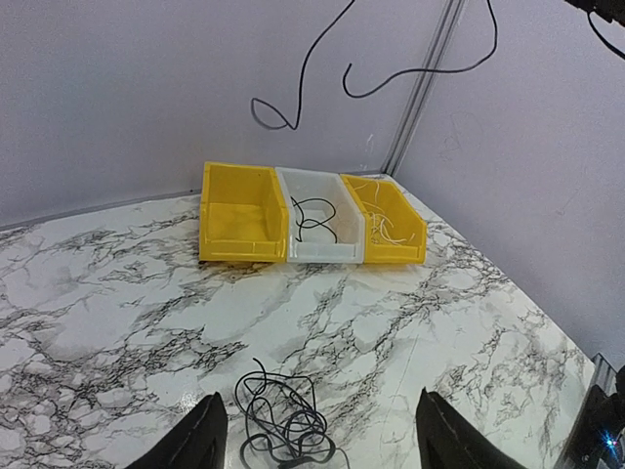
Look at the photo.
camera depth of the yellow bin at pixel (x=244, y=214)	55.7 centimeters
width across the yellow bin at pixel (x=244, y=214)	11.9 centimeters
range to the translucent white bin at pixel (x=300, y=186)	57.7 centimeters
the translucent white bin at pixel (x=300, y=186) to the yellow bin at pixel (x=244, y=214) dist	11.0 centimeters
